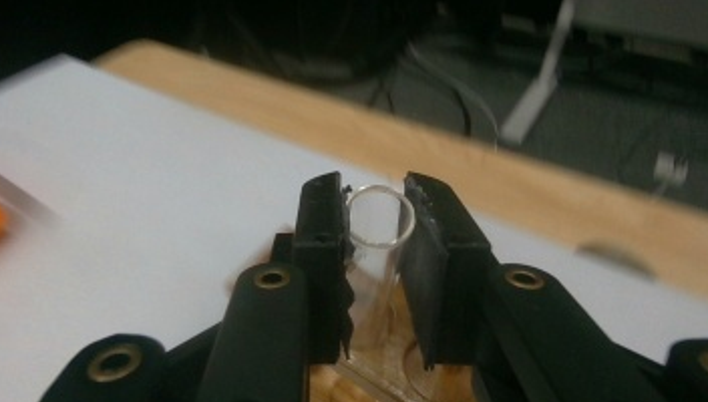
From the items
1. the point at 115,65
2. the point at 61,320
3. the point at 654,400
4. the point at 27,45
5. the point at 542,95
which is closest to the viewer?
the point at 654,400

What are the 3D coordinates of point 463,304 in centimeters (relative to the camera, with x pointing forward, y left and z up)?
(7.9, -1.9, -1.8)

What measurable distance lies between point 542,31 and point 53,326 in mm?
2127

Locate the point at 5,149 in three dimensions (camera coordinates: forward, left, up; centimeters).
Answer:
(34.7, 29.3, 4.3)

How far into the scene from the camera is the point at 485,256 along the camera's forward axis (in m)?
0.078

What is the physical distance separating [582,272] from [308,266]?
0.237m

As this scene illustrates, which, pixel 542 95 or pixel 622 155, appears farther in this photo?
pixel 542 95

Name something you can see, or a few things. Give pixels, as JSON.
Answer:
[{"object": "clear glass tube", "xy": [373, 236]}]

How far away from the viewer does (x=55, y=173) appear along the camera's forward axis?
325 mm

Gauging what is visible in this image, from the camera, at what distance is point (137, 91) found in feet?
1.347

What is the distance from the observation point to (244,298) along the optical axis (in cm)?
6.5

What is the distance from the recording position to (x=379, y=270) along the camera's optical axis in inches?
3.61

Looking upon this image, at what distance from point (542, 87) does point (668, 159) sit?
0.438 m

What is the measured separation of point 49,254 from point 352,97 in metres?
1.381

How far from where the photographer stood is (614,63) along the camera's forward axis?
1717mm

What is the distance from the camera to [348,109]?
422 millimetres

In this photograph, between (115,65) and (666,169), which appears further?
(666,169)

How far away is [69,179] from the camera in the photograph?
320mm
